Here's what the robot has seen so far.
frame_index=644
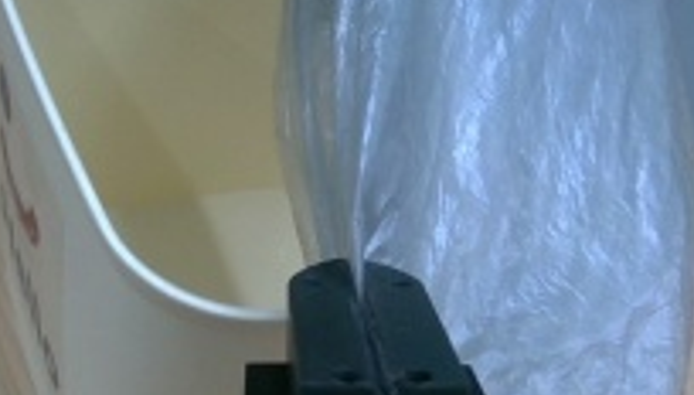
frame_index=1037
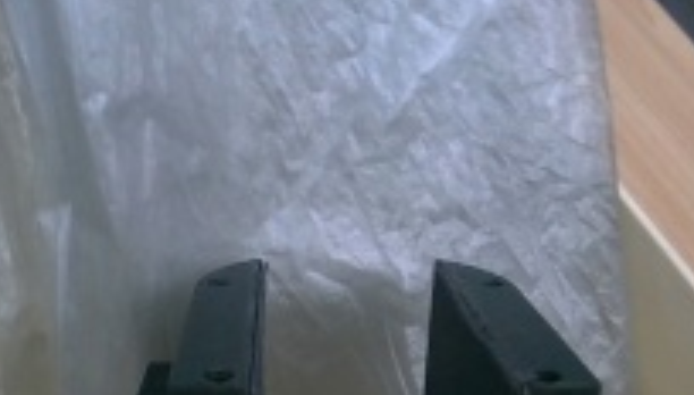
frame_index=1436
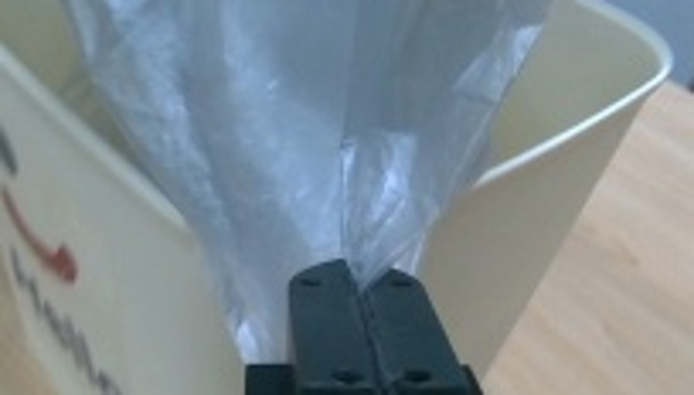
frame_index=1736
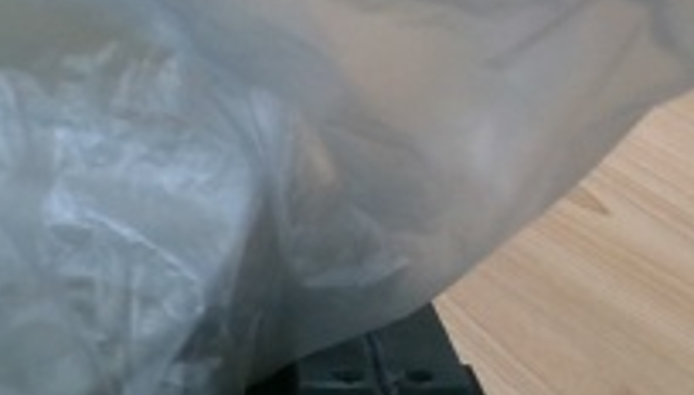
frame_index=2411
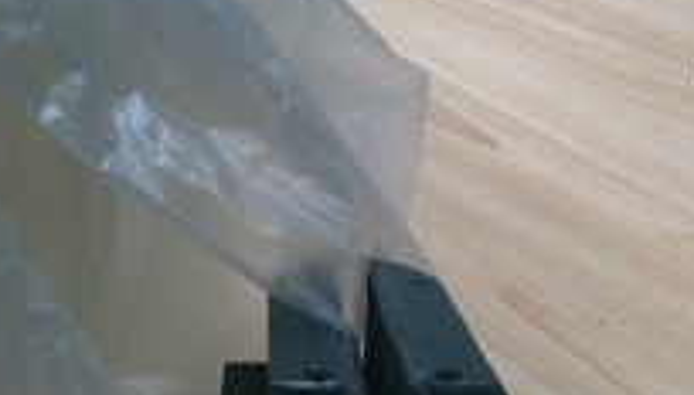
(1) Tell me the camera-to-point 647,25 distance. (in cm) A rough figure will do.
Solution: Relative to the camera, point 647,25 sits at a depth of 33 cm.
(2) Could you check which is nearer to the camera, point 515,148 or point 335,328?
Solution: Of point 515,148 and point 335,328, the shallower in depth is point 335,328.
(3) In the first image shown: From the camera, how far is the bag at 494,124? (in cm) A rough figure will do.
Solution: The z-distance from the camera to the bag at 494,124 is 17 cm.
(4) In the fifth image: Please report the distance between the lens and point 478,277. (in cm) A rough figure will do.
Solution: Along the camera's viewing axis, point 478,277 is 23 cm out.
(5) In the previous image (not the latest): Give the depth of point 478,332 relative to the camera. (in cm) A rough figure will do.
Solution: Relative to the camera, point 478,332 sits at a depth of 22 cm.
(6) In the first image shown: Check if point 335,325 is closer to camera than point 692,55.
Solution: yes
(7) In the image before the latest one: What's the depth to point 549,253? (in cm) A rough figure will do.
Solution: Point 549,253 appears at a camera distance of 24 cm.
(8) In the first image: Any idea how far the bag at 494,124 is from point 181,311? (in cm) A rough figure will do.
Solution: Measured point to point, the bag at 494,124 and point 181,311 are 9 cm apart.
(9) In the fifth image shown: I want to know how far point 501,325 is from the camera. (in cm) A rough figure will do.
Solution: In camera coordinates, point 501,325 has a depth of 22 cm.
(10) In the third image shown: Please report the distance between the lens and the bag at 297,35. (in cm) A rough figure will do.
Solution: Seen from the camera, the bag at 297,35 lies at a depth of 13 cm.
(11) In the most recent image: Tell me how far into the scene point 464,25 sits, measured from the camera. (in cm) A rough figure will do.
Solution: Point 464,25 appears at a camera distance of 32 cm.
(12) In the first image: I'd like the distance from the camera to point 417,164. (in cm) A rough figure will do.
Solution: Point 417,164 appears at a camera distance of 15 cm.
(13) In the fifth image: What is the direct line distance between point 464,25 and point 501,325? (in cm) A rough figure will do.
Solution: The segment joining point 464,25 and point 501,325 has a length of 14 cm.
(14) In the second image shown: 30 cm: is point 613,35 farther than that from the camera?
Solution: yes
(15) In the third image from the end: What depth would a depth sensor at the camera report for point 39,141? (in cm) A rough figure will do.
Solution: From where the picture was taken, point 39,141 is about 17 cm away.
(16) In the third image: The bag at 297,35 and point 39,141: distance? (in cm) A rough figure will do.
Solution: Between the bag at 297,35 and point 39,141, the distance is 7 cm.
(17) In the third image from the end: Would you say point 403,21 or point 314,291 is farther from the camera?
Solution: Of point 403,21 and point 314,291, the more distant from the viewpoint is point 403,21.
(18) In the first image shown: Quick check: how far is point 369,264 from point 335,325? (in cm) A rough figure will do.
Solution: The 3D distance between point 369,264 and point 335,325 comes to 3 cm.
